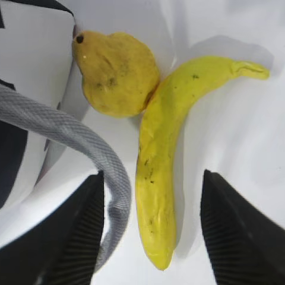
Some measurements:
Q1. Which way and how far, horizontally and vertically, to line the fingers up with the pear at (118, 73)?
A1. The move is 2.3 cm to the left and 2.0 cm up.

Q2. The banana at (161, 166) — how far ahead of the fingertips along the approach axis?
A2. Still 10.7 cm.

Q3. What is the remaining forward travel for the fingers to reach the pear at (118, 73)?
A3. 12.8 cm in the pointing direction.

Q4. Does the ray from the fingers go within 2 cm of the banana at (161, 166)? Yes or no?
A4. No

